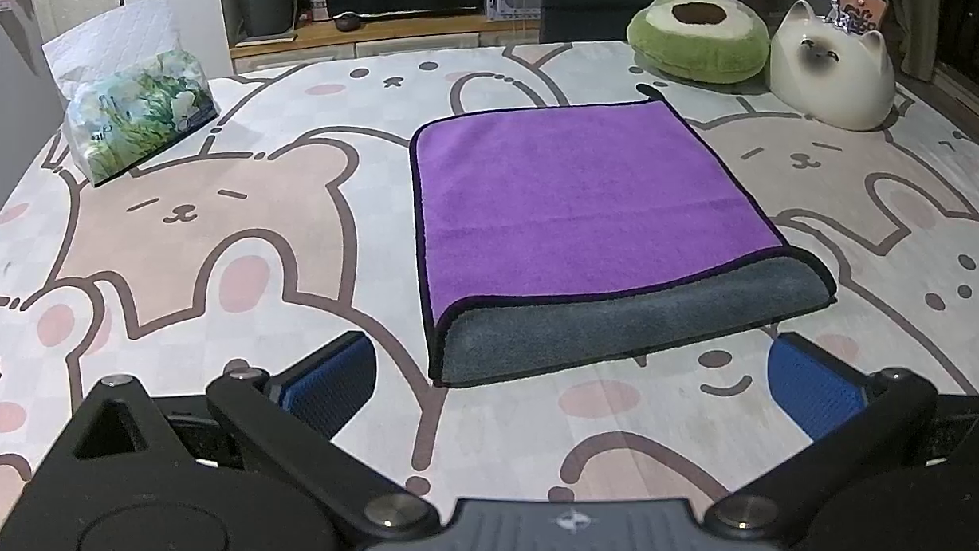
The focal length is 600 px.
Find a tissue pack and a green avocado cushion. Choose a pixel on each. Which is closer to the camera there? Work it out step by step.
Tissue pack: pixel (135, 96), depth ≈ 51.2 cm
Green avocado cushion: pixel (697, 44), depth ≈ 67.6 cm
Depths: 51.2 < 67.6
Answer: tissue pack
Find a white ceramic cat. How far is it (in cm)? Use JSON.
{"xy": [833, 72], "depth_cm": 64.0}
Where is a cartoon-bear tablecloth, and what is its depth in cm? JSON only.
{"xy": [239, 223], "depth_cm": 46.4}
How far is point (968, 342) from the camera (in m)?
0.40
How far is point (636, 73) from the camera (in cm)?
74.1
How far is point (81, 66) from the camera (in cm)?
46.3
